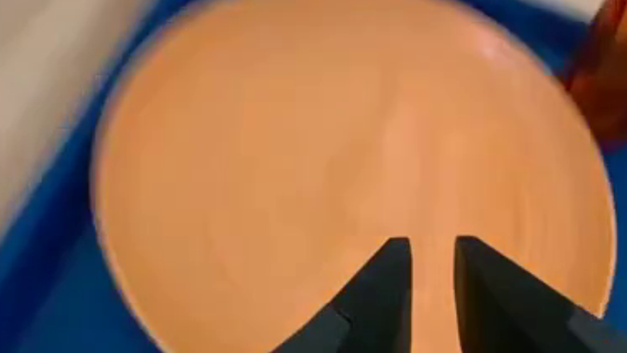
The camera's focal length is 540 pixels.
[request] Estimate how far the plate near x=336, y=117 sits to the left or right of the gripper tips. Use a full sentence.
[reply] Seen from the wrist camera, the plate is offset from the fingertips by 3.4 centimetres to the left.
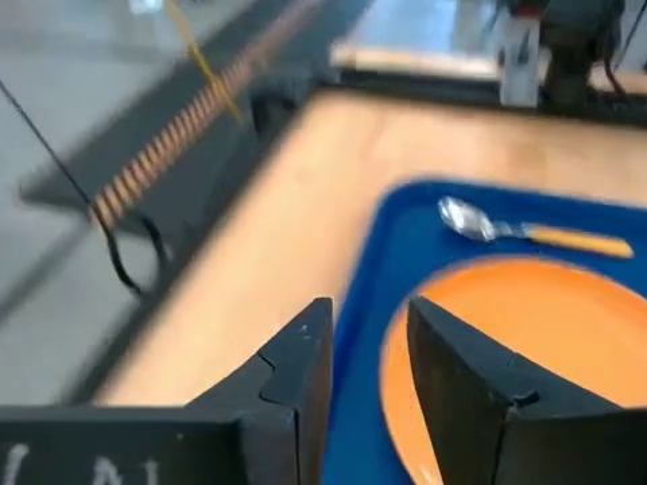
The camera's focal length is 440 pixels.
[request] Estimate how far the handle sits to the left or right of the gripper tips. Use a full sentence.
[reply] Seen from the wrist camera, the handle is offset from the fingertips by 23.8 centimetres to the right.
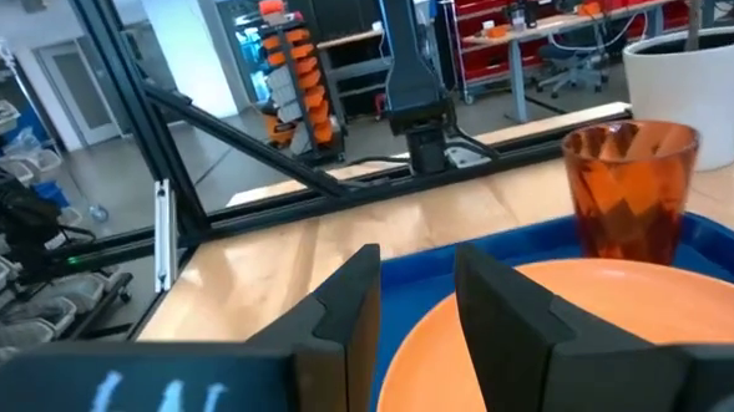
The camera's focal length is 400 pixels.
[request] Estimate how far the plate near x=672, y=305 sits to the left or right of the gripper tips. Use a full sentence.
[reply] Seen from the wrist camera, the plate is offset from the fingertips by 17.9 centimetres to the right.
